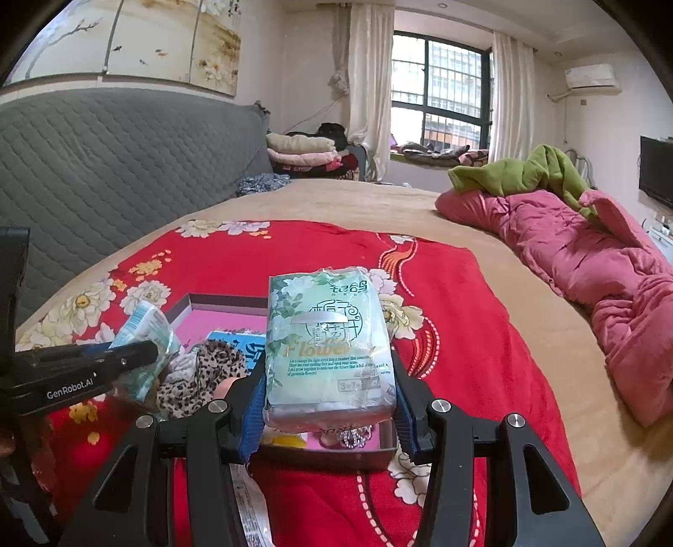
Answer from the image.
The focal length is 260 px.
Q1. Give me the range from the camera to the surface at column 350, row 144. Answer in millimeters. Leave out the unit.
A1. 2341

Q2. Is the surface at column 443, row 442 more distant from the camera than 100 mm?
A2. no

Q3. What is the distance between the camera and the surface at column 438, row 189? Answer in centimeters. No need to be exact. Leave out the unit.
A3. 258

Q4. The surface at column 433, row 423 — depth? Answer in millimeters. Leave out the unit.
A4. 71

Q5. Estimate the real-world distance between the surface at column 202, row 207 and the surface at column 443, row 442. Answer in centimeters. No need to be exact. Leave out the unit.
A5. 121

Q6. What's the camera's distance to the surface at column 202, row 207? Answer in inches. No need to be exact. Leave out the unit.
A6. 40

